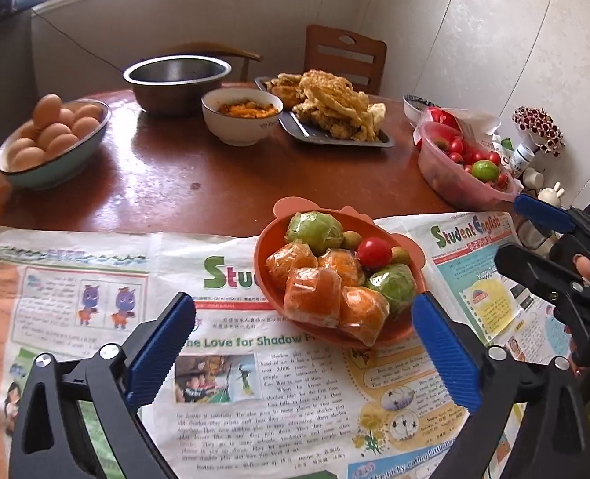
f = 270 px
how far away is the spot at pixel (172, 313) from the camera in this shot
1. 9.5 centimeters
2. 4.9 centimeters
1
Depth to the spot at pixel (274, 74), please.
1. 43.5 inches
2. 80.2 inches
1
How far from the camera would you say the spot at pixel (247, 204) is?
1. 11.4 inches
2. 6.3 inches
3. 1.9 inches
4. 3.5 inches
1
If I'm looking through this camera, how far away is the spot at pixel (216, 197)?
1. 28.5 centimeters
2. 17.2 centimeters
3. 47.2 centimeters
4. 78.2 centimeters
1
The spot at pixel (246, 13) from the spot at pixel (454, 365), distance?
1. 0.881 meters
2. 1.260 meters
2
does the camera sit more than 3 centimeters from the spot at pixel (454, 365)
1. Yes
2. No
1
